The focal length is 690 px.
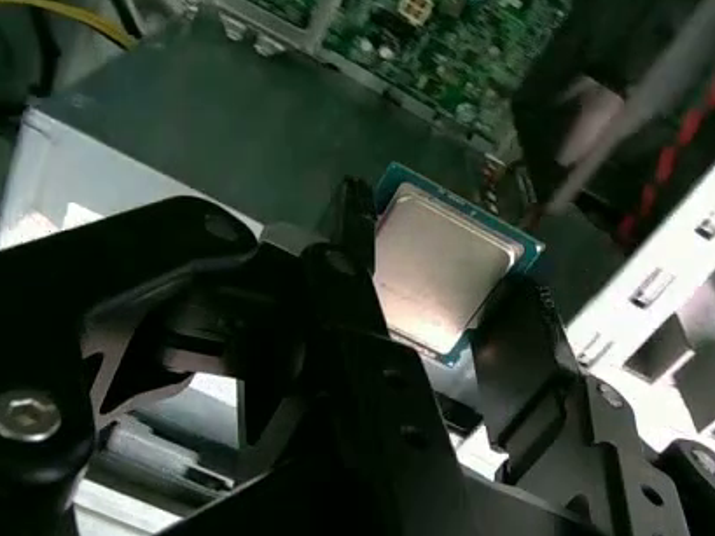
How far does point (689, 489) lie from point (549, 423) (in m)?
0.025

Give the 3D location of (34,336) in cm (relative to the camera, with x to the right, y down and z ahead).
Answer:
(-3.4, 0.7, 7.4)

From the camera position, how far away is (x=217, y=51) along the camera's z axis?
0.845 feet

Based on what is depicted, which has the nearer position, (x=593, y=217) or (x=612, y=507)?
(x=612, y=507)

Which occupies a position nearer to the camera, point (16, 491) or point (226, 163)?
point (16, 491)

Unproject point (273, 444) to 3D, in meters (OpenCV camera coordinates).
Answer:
(-0.012, 0.025, 0.097)

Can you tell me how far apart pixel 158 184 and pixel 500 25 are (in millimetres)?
171

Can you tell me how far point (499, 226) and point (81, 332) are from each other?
9.3 centimetres

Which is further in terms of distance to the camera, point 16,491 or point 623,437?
point 623,437

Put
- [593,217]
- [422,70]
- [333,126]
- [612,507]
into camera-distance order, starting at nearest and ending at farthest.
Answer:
[612,507], [593,217], [333,126], [422,70]

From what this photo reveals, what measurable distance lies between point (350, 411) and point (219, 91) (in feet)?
0.573

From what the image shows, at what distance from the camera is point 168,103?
0.207m

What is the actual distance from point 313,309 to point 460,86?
0.224 m

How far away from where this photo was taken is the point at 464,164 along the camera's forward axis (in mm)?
295

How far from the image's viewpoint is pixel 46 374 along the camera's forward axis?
0.070 meters

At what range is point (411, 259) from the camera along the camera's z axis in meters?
0.149

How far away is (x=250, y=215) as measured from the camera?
180 millimetres

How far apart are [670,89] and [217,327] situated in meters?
0.111

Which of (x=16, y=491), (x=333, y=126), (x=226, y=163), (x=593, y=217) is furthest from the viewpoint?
(x=333, y=126)

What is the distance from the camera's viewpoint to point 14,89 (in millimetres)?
331

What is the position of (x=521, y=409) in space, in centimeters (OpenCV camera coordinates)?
(3.1, 2.7, 12.8)

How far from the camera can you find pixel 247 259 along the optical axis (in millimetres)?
108

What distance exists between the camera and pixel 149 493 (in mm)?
216
